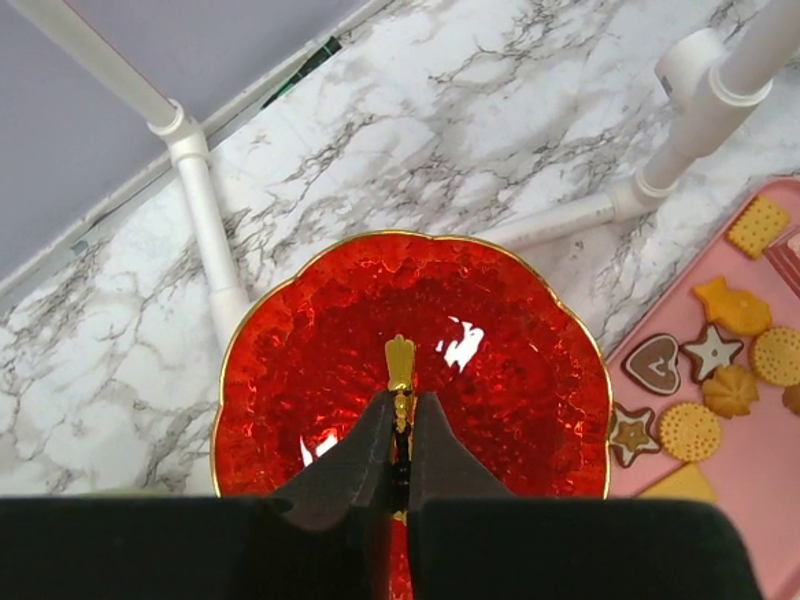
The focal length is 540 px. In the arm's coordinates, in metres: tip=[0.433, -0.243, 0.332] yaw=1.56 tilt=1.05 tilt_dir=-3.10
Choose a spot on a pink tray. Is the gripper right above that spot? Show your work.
Pink tray: pixel (788, 480)
Going straight down, the gripper lands at: (455, 421)
Error right in the picture ≈ 0.265 m
Error up in the picture ≈ -0.047 m
Picture right, in the arm's axes = (cos(yaw), sin(yaw)) = (cos(1.56), sin(1.56)) = (0.011, 1.000)
Picture up, in the arm's axes = (-sin(yaw), cos(yaw)) = (-1.000, 0.011)
Move = error right · picture right + error up · picture up = 0.265 · (0.011, 1.000) + (-0.047) · (-1.000, 0.011) = (0.050, 0.264) m
Goal = tip + move = (0.433, -0.243) + (0.050, 0.264) = (0.483, 0.021) m
Distance to move = √(0.050² + 0.264²) = 0.269 m
Lined up (within 0.02 m)? 0.269 ≥ 0.02, so no
